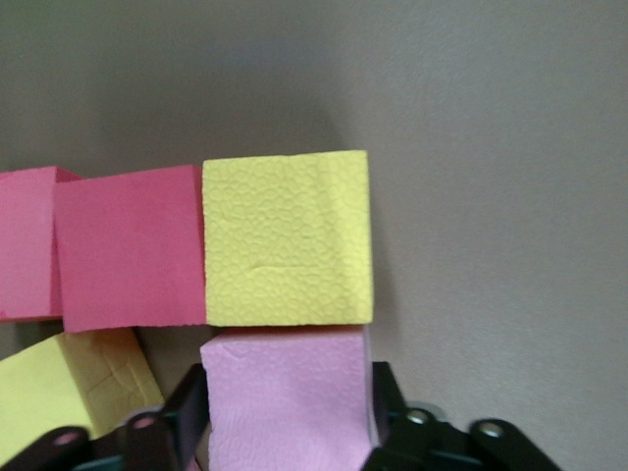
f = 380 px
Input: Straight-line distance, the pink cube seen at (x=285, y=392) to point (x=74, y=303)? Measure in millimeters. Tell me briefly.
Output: Estimated: 87 mm.
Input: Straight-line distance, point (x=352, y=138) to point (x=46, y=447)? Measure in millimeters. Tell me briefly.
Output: Estimated: 166 mm.
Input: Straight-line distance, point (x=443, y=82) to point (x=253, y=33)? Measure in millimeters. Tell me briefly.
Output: Estimated: 102 mm.
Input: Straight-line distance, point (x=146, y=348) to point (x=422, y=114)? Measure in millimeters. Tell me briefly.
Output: Estimated: 188 mm.
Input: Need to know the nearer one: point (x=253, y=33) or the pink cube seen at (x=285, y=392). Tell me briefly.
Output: That's the pink cube seen at (x=285, y=392).
